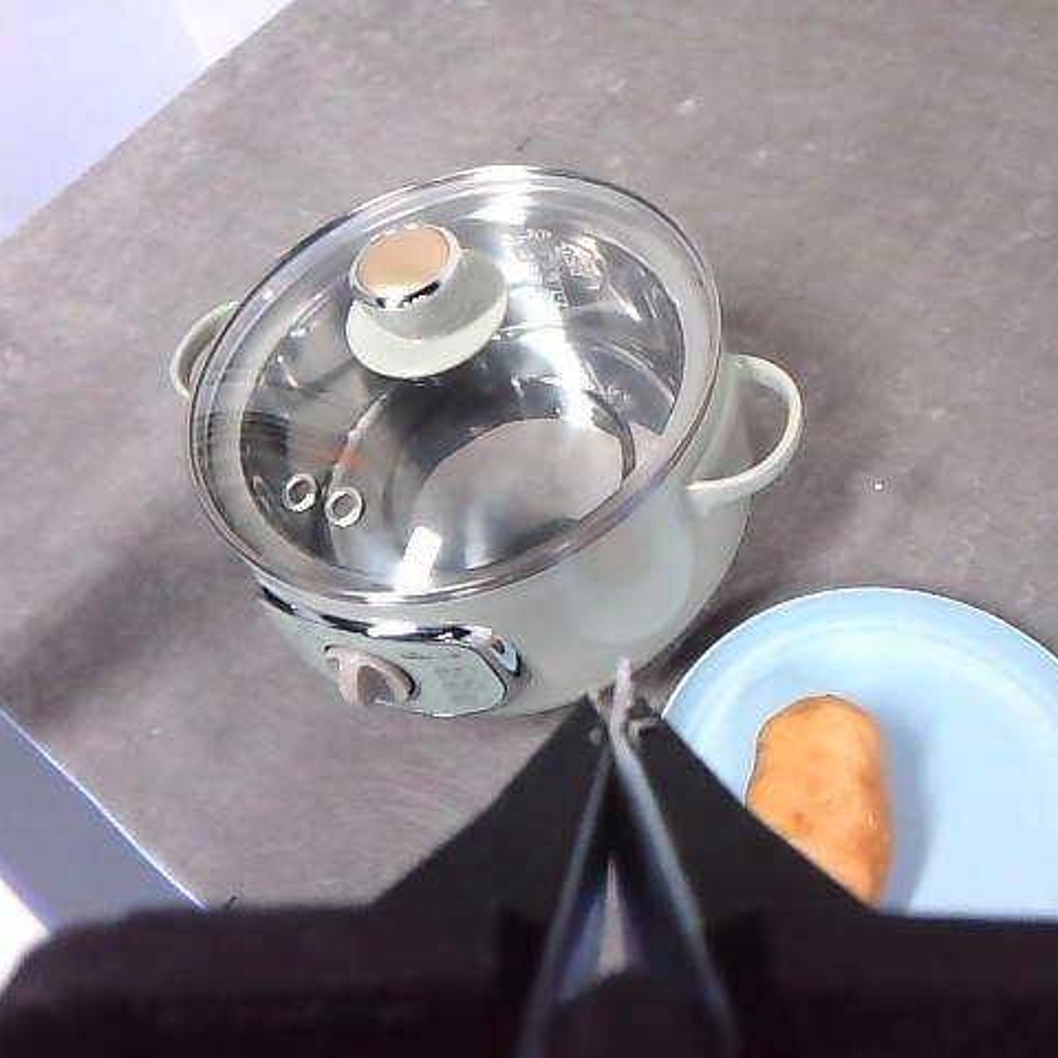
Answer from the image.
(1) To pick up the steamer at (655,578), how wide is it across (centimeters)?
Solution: 23.5 centimeters.
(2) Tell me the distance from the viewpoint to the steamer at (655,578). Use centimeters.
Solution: 42.5 centimeters.
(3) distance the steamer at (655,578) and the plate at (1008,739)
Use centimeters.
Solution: 16.8 centimeters.
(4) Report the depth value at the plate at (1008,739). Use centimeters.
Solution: 43.2 centimeters.
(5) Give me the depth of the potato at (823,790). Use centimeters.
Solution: 38.7 centimeters.
